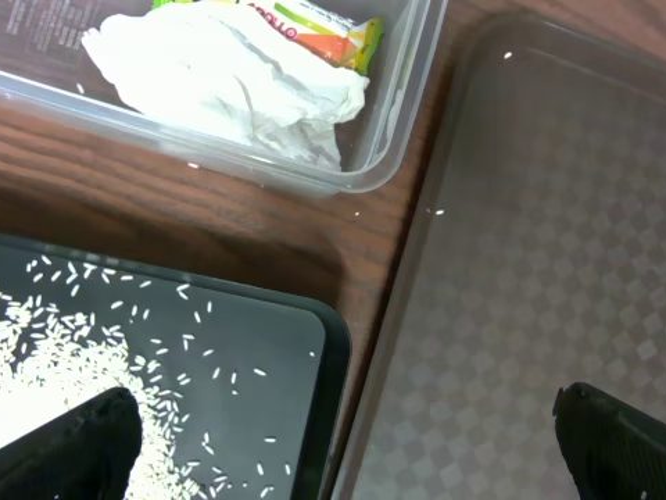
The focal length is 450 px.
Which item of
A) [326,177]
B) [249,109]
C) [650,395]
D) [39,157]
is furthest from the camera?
[650,395]

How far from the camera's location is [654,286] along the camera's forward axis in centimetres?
28.9

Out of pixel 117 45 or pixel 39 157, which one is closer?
pixel 117 45

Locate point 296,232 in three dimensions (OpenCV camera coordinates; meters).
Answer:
(-0.022, -0.010, 0.270)

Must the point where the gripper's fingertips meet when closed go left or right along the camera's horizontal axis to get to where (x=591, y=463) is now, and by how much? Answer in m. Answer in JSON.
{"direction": "right", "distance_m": 0.047}

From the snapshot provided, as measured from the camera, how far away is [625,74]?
293 millimetres

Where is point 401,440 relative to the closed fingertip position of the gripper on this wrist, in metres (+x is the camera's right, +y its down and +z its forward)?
(0.039, 0.080, 0.172)

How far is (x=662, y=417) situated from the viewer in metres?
0.285

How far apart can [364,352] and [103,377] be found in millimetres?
147

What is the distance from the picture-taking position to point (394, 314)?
27.0 cm

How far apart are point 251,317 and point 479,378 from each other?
5.62 inches

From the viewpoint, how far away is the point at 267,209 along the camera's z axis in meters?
0.269

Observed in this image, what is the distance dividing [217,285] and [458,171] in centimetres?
16.1

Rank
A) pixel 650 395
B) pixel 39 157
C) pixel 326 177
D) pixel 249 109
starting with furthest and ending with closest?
pixel 650 395
pixel 39 157
pixel 249 109
pixel 326 177

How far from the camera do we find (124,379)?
0.252 m

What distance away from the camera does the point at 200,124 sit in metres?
0.225

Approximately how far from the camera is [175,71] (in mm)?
226

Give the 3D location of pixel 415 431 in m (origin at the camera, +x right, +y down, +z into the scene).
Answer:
(0.050, 0.109, 0.268)

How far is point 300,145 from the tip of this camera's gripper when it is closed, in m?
0.169

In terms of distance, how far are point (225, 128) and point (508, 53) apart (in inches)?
7.48

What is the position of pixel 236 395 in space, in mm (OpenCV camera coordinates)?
(-55, 83, 258)

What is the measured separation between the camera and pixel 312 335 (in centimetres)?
26.5

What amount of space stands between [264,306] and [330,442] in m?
0.089

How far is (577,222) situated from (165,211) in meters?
0.256

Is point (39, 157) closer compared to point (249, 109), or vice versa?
point (249, 109)

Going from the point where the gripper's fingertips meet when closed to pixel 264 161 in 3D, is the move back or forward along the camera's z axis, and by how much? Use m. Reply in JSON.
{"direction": "forward", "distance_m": 0.079}
